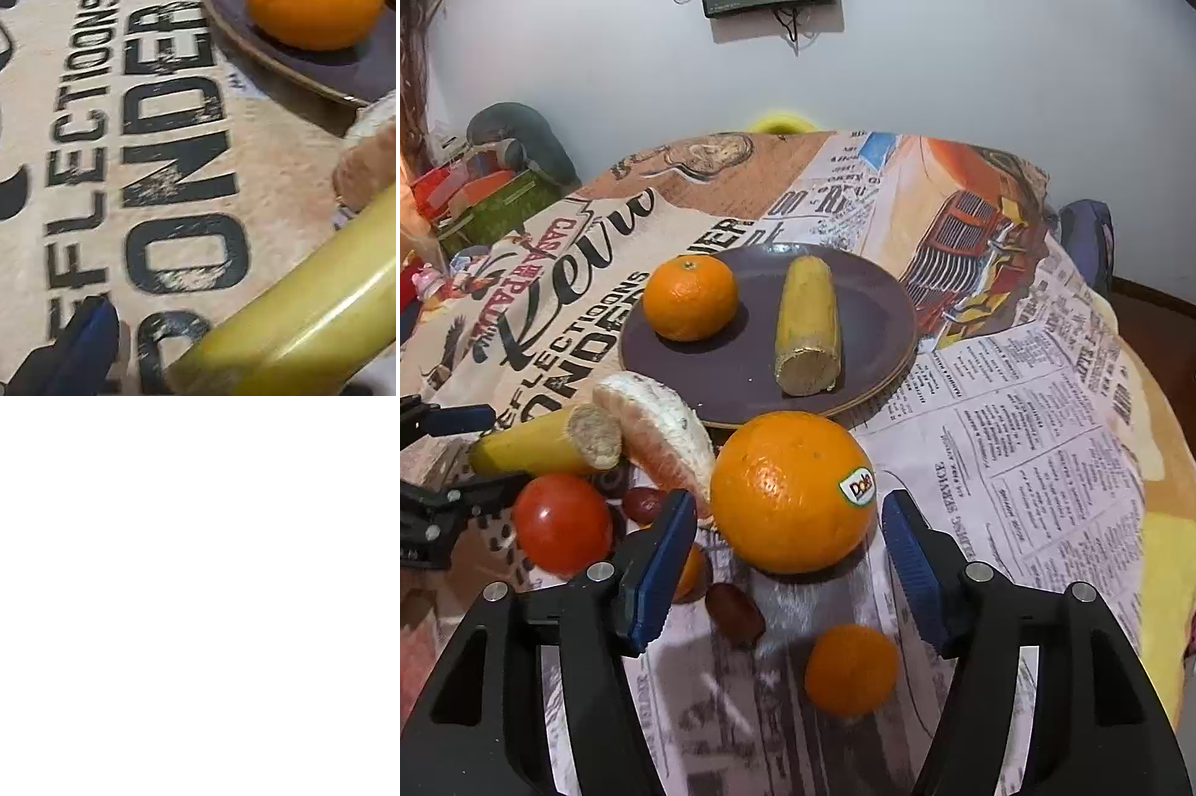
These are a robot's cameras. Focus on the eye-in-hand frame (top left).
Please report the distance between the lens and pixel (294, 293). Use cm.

The camera is 10.3 cm from pixel (294, 293).

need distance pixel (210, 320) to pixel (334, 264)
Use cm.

About 4.5 cm apart.

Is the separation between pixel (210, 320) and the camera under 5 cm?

No.

